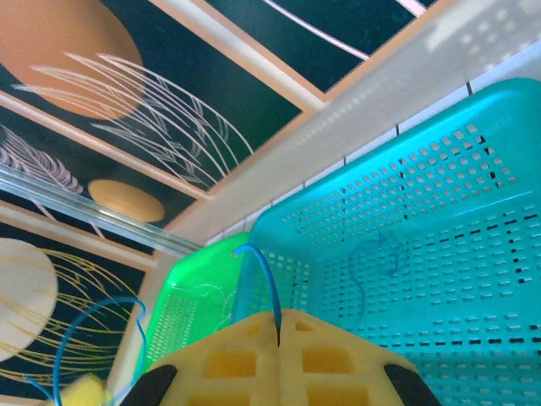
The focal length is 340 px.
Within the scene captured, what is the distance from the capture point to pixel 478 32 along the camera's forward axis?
354 millimetres

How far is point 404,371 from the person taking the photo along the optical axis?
0.199 feet

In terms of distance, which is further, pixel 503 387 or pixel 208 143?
pixel 208 143

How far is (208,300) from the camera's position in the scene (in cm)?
72.4

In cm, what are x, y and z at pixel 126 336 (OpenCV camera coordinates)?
(-34.1, 30.7, 78.6)

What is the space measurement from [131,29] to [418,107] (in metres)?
0.38

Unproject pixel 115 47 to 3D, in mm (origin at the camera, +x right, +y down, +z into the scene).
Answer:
(-204, -209, 436)

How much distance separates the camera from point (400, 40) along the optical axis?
37.4cm

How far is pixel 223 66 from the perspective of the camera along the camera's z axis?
0.44 metres

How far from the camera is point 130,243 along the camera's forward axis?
0.87 m

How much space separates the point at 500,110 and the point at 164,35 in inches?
14.69

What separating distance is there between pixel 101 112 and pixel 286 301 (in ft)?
1.39

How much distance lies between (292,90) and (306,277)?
0.26m

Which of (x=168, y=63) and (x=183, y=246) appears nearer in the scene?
(x=168, y=63)

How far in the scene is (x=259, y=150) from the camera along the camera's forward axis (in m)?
0.57

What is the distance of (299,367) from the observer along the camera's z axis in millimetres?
63

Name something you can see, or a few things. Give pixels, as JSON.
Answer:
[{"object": "blue cable", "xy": [268, 276]}]

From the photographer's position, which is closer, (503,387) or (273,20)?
(503,387)
